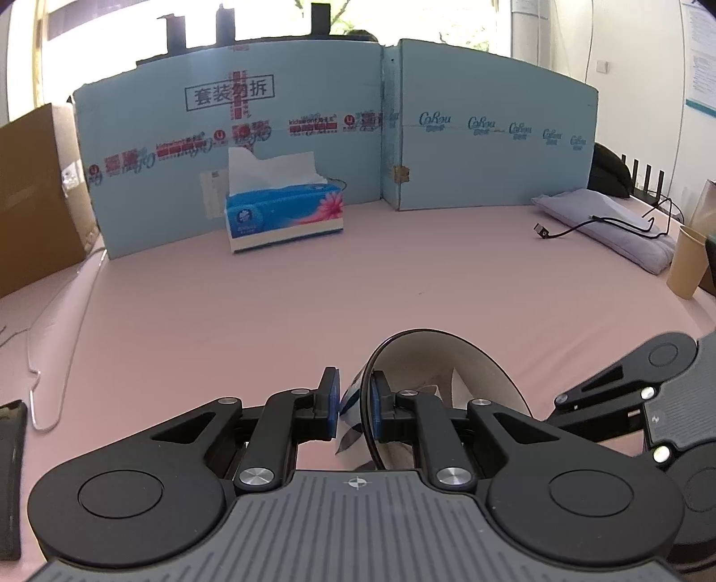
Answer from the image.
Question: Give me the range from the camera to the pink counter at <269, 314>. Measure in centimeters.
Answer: It's 31.2cm away.

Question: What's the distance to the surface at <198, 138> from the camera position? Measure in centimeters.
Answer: The surface at <198, 138> sits about 40.1cm away.

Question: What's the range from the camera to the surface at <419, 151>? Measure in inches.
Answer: 18.7in.

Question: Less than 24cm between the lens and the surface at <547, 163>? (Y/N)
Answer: N

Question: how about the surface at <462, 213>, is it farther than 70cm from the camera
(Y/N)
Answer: N

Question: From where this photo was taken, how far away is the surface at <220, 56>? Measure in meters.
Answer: 0.348m, roughly.

